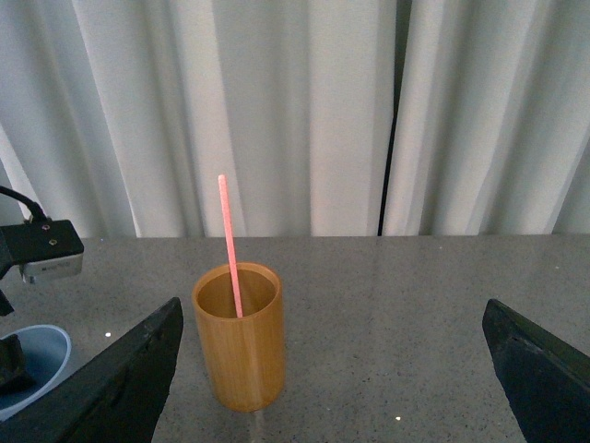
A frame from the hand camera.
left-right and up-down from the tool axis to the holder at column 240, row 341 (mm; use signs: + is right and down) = [-56, 171]
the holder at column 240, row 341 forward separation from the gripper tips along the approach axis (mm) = 144
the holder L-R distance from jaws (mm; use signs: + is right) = -56
